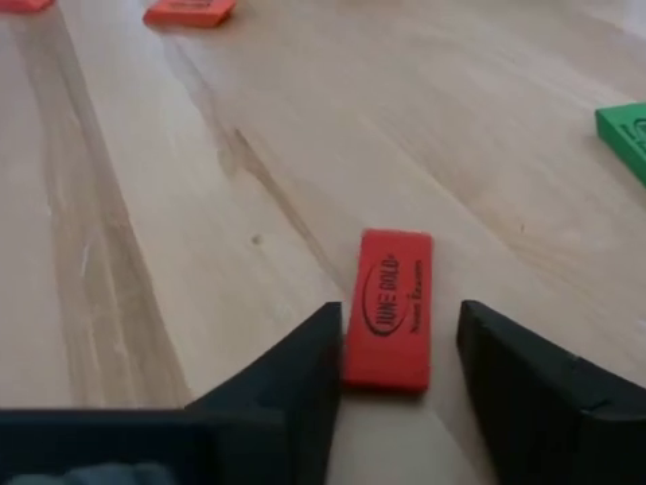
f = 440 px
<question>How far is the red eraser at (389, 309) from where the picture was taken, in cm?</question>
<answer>10.2</answer>
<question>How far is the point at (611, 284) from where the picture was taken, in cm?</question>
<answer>10.4</answer>
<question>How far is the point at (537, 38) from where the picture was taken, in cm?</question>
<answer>18.1</answer>
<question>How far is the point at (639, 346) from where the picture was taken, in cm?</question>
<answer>9.4</answer>
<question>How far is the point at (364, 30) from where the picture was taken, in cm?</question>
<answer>19.6</answer>
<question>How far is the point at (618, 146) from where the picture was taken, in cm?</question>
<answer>13.2</answer>
